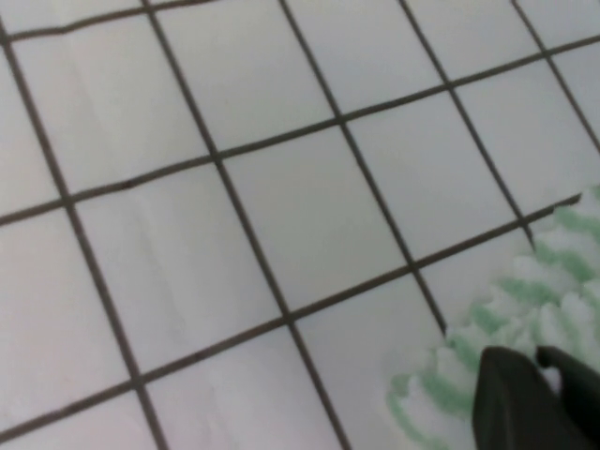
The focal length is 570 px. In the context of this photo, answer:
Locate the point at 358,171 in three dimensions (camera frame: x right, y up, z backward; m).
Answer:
(0.018, 0.020, -0.168)

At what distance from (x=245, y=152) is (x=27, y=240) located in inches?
2.38

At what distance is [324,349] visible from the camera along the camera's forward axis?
0.154 meters

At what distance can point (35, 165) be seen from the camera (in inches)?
5.72

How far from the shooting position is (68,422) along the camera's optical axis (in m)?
0.132

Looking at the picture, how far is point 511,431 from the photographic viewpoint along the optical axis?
0.090 meters

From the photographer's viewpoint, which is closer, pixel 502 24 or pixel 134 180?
pixel 134 180

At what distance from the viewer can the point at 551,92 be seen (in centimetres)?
19.3

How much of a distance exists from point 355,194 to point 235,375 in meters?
0.062

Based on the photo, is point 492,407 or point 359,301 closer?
point 492,407

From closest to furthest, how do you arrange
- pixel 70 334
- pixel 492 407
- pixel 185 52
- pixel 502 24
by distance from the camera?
pixel 492 407
pixel 70 334
pixel 185 52
pixel 502 24

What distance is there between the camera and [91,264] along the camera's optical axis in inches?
5.63

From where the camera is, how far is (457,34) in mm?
190

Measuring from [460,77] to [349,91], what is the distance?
0.130ft

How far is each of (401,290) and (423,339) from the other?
0.59 inches

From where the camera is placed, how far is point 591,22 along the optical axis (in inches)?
8.16

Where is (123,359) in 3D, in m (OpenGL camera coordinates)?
(-0.042, -0.030, -0.139)

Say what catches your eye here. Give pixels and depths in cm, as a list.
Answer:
- towel [470, 367]: 15.9 cm
